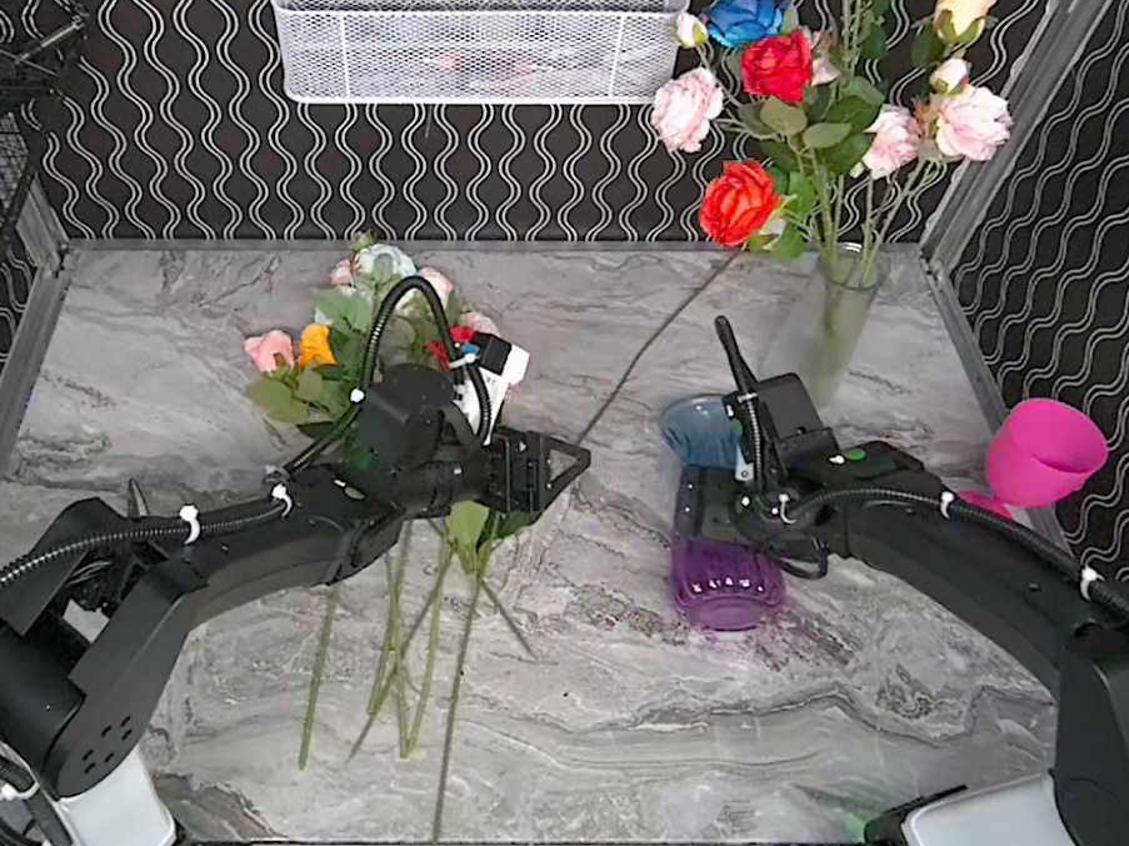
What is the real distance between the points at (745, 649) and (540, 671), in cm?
20.0
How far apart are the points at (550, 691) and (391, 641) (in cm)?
15.7
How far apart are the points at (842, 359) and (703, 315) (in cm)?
18.9
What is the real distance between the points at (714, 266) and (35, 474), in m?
0.848
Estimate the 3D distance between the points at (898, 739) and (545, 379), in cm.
49.8
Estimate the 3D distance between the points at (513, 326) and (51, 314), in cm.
58.1
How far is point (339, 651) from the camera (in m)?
0.892
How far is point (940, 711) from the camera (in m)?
0.855
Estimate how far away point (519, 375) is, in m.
0.804
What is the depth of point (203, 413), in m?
1.068
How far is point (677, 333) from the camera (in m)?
1.135
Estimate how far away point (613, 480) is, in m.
1.013
